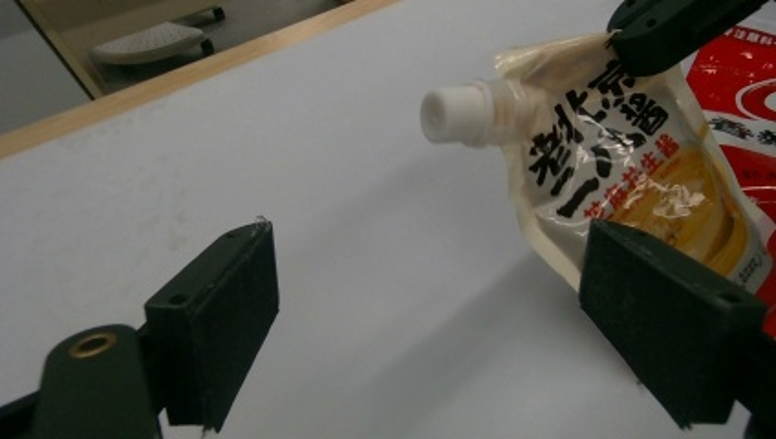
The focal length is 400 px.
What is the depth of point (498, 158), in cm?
27.1
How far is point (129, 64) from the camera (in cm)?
165.9
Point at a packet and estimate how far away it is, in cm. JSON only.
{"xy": [603, 136], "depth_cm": 15.0}
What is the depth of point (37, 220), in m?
0.271
